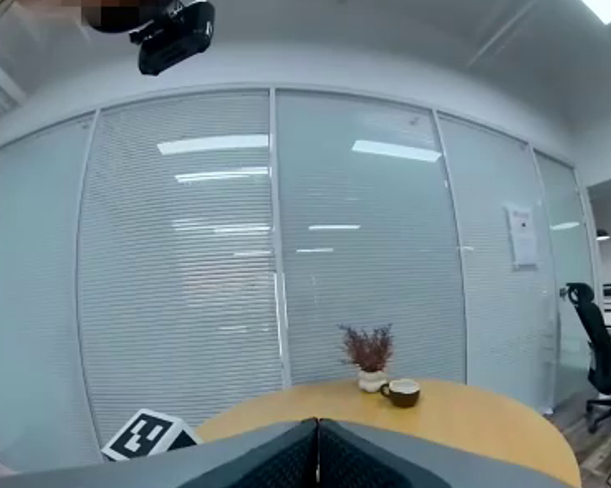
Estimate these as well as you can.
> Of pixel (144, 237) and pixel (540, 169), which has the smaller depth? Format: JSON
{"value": "pixel (144, 237)"}
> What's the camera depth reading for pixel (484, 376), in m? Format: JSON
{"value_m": 1.166}
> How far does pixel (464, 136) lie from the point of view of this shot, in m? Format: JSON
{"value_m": 1.571}
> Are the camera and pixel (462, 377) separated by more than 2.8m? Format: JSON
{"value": false}
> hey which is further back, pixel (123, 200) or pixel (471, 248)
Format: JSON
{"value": "pixel (471, 248)"}
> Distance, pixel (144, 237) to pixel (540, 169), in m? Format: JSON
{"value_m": 2.889}
